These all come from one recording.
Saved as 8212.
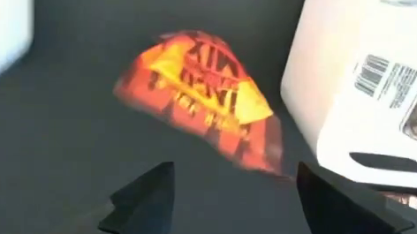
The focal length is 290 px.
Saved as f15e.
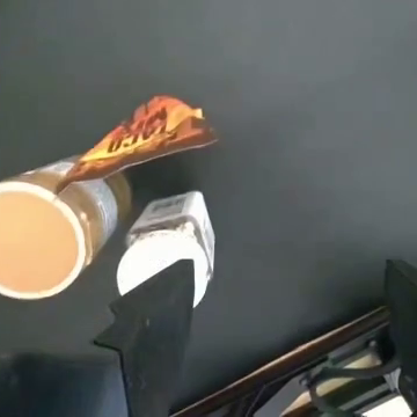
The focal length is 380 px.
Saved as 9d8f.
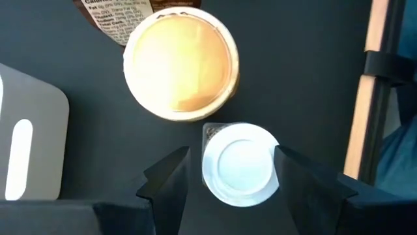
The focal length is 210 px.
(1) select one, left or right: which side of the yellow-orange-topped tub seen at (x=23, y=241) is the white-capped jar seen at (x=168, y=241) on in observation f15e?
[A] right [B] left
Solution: A
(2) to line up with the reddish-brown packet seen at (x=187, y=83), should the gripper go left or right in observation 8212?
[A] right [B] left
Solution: B
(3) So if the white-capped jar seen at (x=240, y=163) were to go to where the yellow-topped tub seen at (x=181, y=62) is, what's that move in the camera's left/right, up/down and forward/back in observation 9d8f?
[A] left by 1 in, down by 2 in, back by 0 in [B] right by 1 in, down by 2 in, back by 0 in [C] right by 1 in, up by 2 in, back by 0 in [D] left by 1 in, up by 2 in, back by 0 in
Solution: D
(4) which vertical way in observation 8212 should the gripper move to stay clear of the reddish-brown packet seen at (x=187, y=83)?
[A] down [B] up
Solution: A
